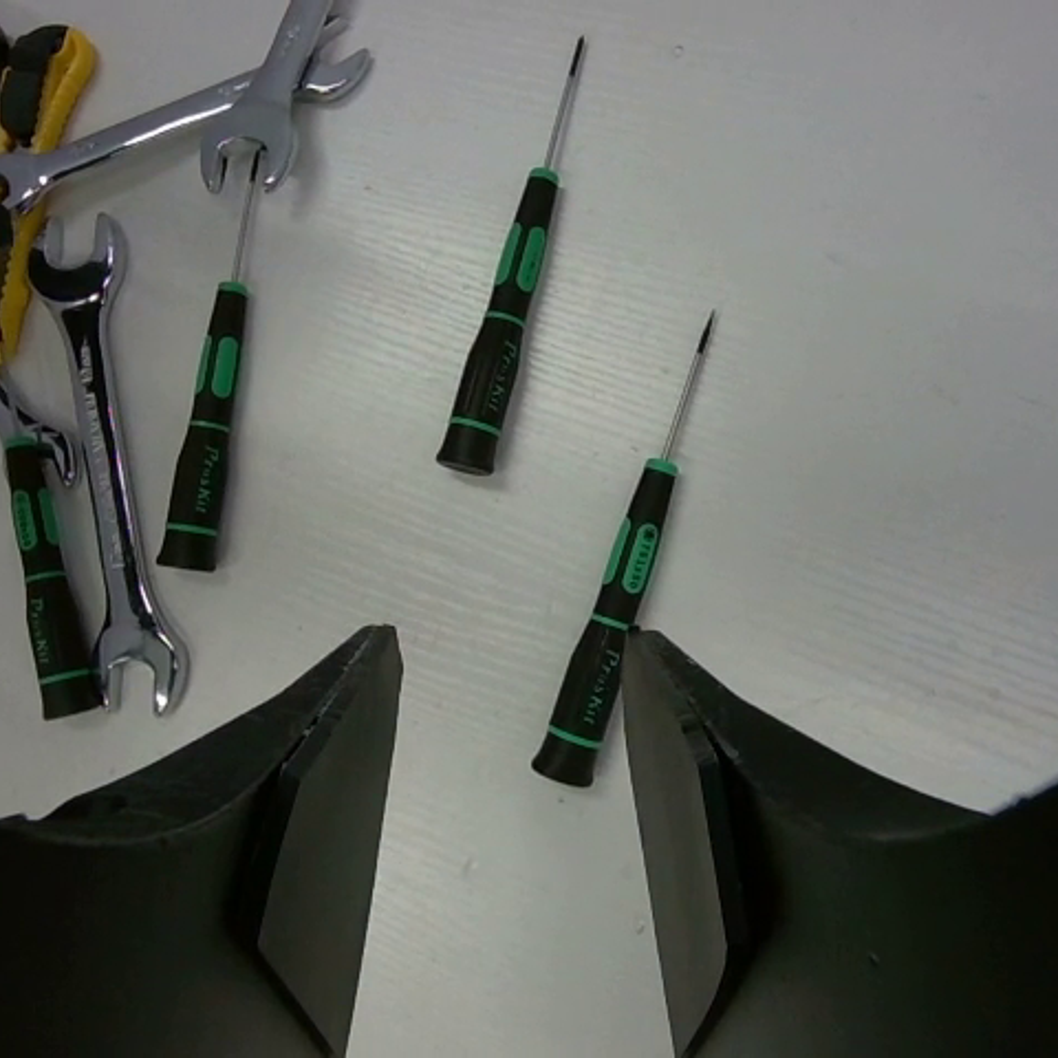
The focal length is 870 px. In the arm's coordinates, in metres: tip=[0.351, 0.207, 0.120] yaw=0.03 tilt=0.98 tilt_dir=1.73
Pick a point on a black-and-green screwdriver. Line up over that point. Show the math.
Black-and-green screwdriver: at (565, 759)
Going straight down, the gripper lands at: (585, 636)
Offset right in the image ≈ -0.006 m
Offset up in the image ≈ -0.035 m
Image right, in the arm's axes = (cos(yaw), sin(yaw)) = (cos(0.03), sin(0.03)) = (1.000, 0.030)
Image up, in the arm's axes = (-sin(yaw), cos(yaw)) = (-0.030, 1.000)
Move = offset right · image right + offset up · image up = -0.006 · (1.000, 0.030) + (-0.035) · (-0.030, 1.000) = (-0.005, -0.035) m
Target = tip + move = (0.351, 0.207) + (-0.005, -0.035) = (0.346, 0.172) m
Length of the move = √((-0.005)² + (-0.035)²) = 0.035 m
Lined up before moving (within 0.02 m)? 0.035 ≥ 0.02, so no
